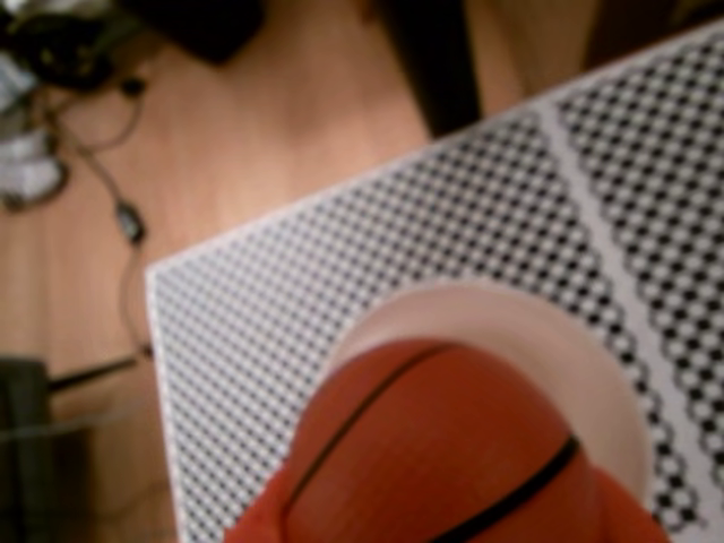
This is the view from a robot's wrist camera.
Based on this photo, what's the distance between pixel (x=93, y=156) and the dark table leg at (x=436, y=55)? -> It's about 129 centimetres.
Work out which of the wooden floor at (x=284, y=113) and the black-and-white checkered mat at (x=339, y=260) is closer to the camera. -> It looks like the black-and-white checkered mat is nearer.
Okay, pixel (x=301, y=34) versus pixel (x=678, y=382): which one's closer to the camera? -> Pixel (x=678, y=382) is closer to the camera.
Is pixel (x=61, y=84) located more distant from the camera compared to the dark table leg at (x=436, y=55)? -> Yes.
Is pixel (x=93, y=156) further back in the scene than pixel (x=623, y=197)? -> Yes.
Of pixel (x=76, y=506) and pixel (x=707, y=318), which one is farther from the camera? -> Probably pixel (x=76, y=506).
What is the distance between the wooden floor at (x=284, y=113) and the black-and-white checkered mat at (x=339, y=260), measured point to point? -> Around 77 centimetres, point to point.
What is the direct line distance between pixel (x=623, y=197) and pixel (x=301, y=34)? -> It's about 92 centimetres.
